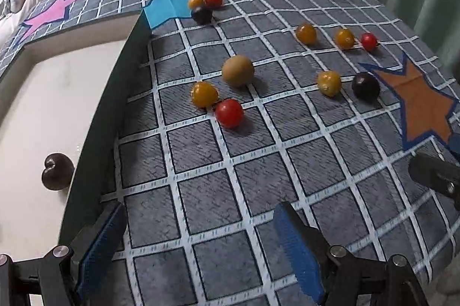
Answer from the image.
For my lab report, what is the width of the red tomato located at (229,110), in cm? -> 2.0 cm
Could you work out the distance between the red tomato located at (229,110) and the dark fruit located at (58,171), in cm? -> 13.1 cm
